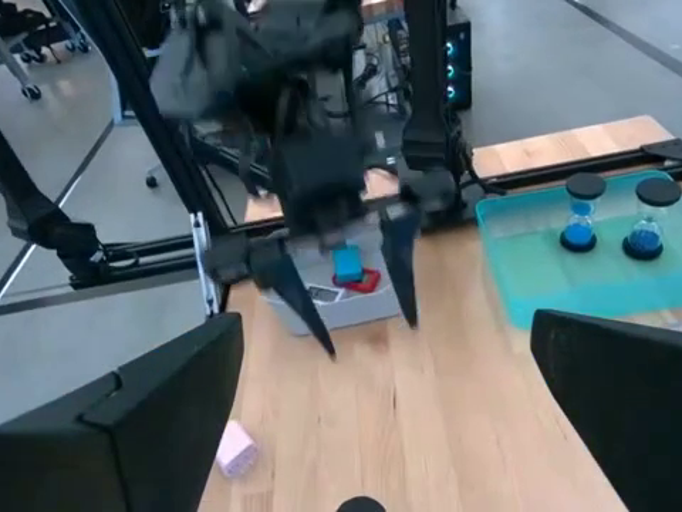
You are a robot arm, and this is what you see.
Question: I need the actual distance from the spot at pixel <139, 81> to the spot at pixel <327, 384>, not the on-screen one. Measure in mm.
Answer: around 432 millimetres

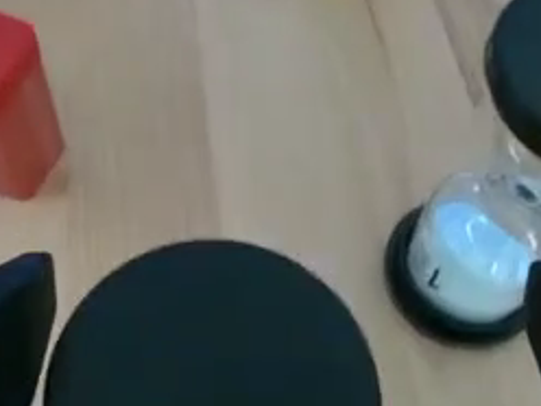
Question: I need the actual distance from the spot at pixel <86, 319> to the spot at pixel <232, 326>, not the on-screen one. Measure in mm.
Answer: around 21 millimetres

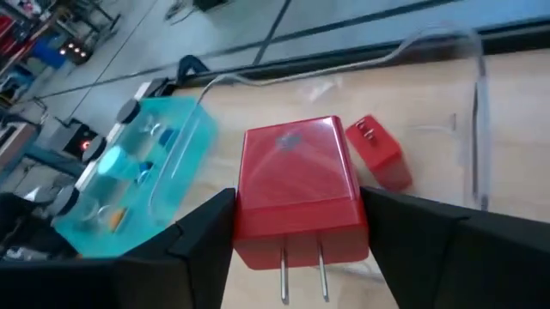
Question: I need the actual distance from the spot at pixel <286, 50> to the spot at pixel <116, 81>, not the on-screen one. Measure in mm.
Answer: around 2923 millimetres

